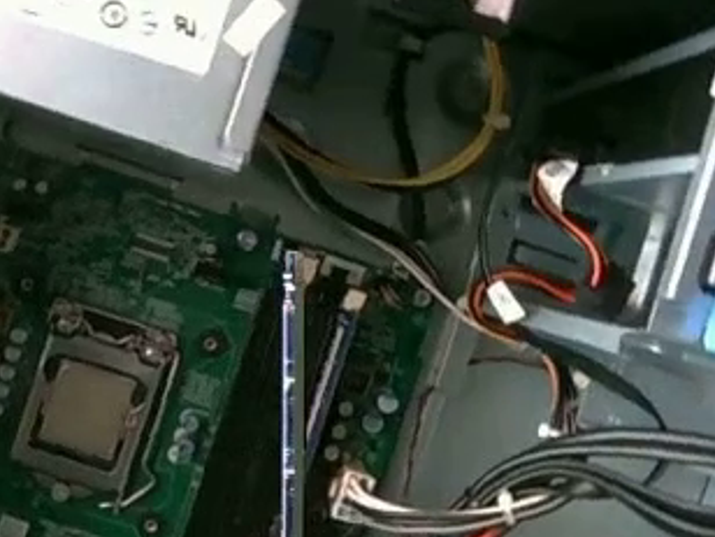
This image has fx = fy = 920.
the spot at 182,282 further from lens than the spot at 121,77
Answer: yes
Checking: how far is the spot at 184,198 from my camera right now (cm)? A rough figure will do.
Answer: 36
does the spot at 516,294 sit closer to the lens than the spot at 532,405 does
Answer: yes
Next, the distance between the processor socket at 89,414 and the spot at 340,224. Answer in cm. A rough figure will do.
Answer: 12
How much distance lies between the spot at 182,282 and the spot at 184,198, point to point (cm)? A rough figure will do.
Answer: 3
